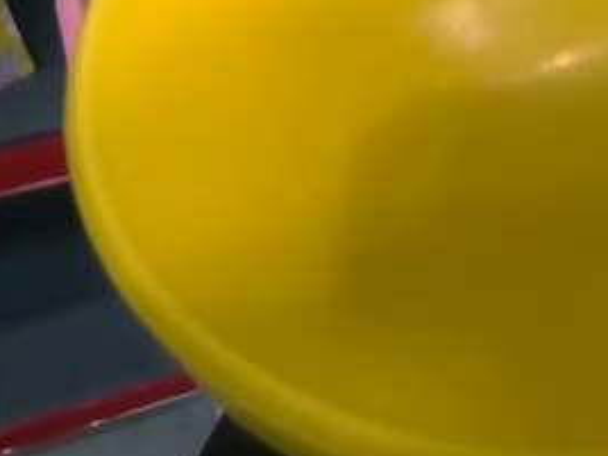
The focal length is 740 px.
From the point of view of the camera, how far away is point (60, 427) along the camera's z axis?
100.7cm

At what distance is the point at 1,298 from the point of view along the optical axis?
3.477ft

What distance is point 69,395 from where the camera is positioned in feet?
3.28

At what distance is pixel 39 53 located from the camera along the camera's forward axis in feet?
2.37

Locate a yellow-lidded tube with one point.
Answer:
[590,159]

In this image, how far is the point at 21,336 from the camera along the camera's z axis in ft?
3.40
